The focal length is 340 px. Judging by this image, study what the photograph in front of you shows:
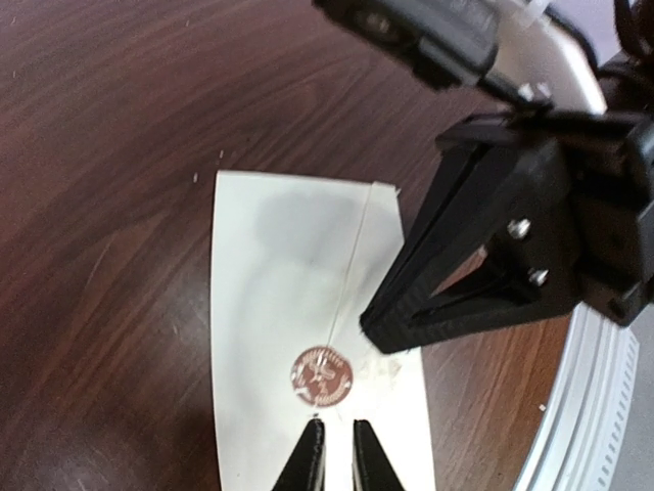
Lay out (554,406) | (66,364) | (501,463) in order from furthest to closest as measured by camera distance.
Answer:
1. (554,406)
2. (501,463)
3. (66,364)

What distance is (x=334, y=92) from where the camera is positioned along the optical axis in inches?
9.47

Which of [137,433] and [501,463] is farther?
[501,463]

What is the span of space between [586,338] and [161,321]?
1.040 feet

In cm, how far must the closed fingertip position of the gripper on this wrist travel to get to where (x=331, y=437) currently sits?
6.7

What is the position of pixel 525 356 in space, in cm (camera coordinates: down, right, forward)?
(7.0, 13.3, 21.0)

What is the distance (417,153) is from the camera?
243mm

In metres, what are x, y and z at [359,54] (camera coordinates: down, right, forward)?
(-0.180, 0.021, 0.273)

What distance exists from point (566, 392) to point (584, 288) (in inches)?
6.68

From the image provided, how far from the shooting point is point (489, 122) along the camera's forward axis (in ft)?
0.399

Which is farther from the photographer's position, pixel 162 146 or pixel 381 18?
pixel 162 146

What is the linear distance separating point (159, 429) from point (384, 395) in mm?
112

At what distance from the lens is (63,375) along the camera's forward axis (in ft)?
0.391

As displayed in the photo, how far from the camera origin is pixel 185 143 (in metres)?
0.184

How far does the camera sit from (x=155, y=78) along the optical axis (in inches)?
7.65

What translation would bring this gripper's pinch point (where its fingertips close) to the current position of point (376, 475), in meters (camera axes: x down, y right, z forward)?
(-0.006, 0.008, -0.030)

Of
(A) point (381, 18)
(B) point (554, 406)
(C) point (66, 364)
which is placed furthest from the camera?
(B) point (554, 406)

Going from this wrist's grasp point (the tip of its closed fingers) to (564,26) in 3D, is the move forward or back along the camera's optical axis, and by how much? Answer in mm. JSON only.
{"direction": "back", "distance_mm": 20}

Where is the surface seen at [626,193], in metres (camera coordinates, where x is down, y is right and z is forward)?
(-0.018, 0.083, 0.073)

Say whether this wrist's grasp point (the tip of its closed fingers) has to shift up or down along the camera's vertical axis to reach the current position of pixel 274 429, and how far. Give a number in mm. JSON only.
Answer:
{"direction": "down", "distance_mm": 27}

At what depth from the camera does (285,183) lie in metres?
0.196

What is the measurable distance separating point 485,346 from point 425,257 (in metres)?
0.129

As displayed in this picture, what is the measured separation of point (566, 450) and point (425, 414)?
0.464 feet

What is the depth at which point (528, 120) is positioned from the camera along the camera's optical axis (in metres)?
0.104

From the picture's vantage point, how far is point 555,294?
105 millimetres

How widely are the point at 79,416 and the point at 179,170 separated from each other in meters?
0.139

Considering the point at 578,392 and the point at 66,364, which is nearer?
the point at 66,364
